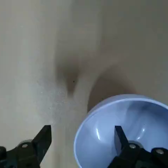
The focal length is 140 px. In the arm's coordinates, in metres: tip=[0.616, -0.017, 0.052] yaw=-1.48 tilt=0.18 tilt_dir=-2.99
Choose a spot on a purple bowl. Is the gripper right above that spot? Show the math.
Purple bowl: at (132, 125)
Where the gripper would land: (85, 106)
Offset right in the picture ~ 0.072 m
Offset up in the picture ~ -0.027 m
Picture right, in the arm's axes = (cos(yaw), sin(yaw)) = (cos(-1.48), sin(-1.48)) = (0.091, -0.996)
Picture up, in the arm's axes = (-sin(yaw), cos(yaw)) = (0.996, 0.091)
Move = offset right * picture right + offset up * picture up = 0.072 * (0.091, -0.996) + (-0.027) * (0.996, 0.091) = (-0.020, -0.074) m
Target = tip + move = (0.616, -0.017) + (-0.020, -0.074) = (0.596, -0.091) m
Distance to move = sqrt((-0.020)**2 + (-0.074)**2) = 0.077 m
Lined up (within 0.02 m)? 0.077 >= 0.02, so no
